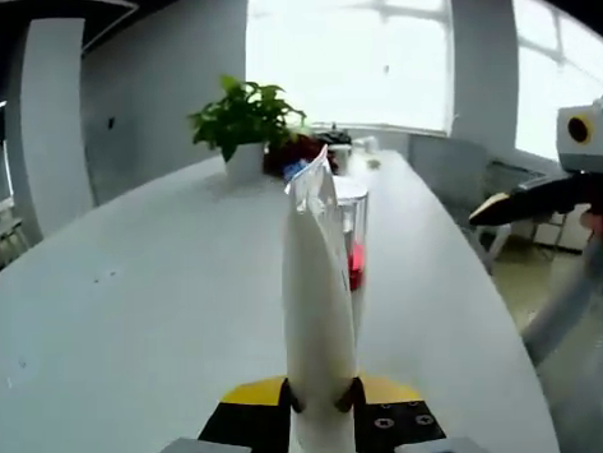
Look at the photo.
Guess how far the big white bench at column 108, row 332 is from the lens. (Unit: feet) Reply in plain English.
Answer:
0.8 ft.
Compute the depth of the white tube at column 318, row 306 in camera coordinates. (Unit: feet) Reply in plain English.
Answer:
It's roughly 0.3 ft from the lens.
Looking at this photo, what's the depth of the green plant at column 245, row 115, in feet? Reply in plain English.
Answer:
Roughly 2.7 ft from the viewpoint.
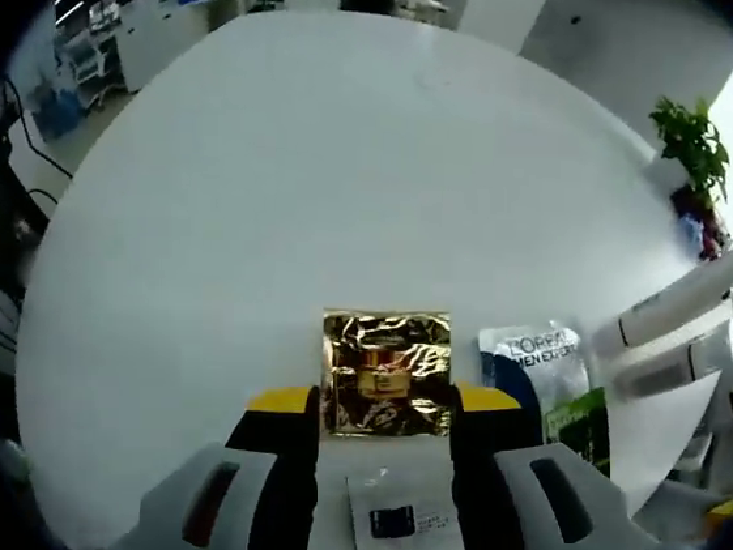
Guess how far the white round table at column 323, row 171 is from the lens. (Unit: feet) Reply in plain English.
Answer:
0.7 ft.
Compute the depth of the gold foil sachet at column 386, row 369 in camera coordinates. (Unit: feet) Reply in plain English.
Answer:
It's roughly 0.4 ft from the lens.
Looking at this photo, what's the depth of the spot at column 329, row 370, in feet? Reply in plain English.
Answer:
Roughly 0.4 ft from the viewpoint.
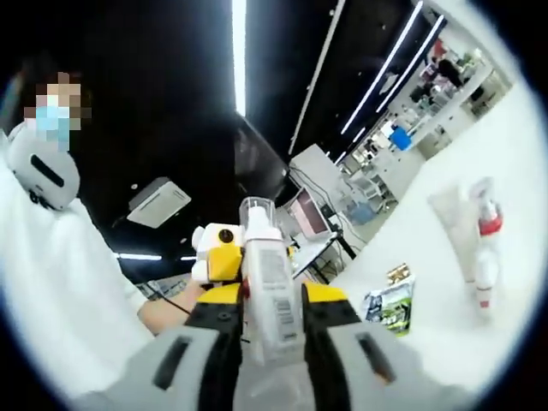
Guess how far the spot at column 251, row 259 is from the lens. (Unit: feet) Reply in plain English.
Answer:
0.4 ft.
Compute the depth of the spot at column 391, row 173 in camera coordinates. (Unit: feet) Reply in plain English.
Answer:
It's roughly 7.9 ft from the lens.
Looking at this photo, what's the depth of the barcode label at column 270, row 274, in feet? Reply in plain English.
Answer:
Roughly 0.3 ft from the viewpoint.
